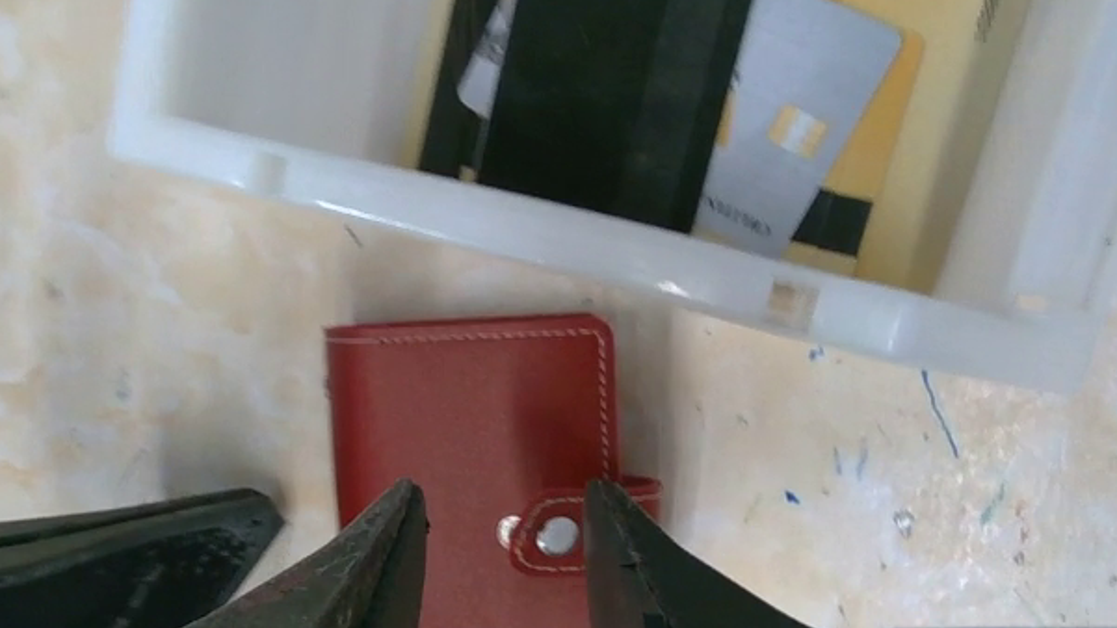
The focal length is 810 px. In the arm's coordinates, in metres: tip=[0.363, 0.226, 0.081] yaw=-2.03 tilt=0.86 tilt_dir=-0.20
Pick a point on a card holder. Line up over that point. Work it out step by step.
Card holder: at (471, 400)
Spot straight below the gripper: (564, 459)
Offset right in the image ~ -0.022 m
Offset up in the image ~ 0.014 m
Image right, in the arm's axes = (cos(yaw), sin(yaw)) = (cos(-2.03), sin(-2.03)) = (-0.443, -0.896)
Image up, in the arm's axes = (-sin(yaw), cos(yaw)) = (0.896, -0.443)
Move = offset right * image right + offset up * image up = -0.022 * (-0.443, -0.896) + 0.014 * (0.896, -0.443) = (0.022, 0.014) m
Target = tip + move = (0.363, 0.226) + (0.022, 0.014) = (0.385, 0.240) m
Length of the move = sqrt(0.022**2 + 0.014**2) = 0.026 m
Lined up already (within 0.02 m)? 0.026 >= 0.02, so no
